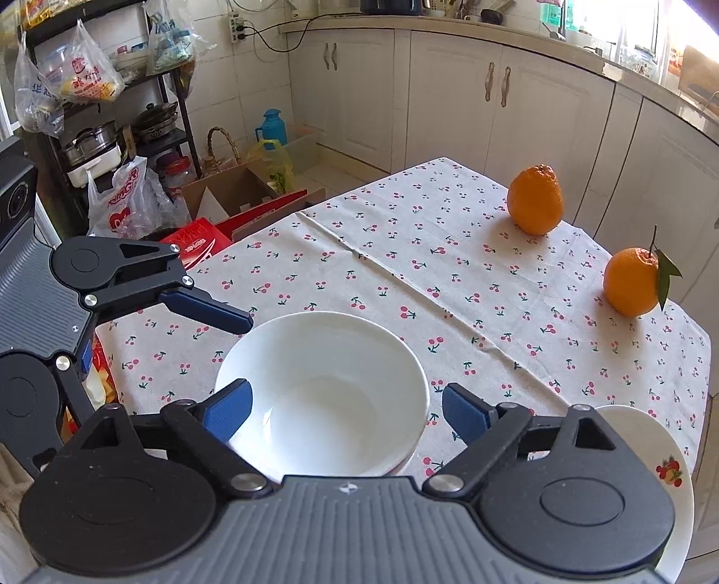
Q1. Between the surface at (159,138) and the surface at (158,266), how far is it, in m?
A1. 1.414 metres

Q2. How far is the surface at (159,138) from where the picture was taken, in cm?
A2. 115.9 centimetres

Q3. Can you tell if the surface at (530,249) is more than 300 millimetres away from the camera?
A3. Yes

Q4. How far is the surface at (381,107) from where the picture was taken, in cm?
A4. 124.7 centimetres

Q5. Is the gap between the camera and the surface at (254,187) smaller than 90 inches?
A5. Yes

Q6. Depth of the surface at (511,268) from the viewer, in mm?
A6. 351 millimetres

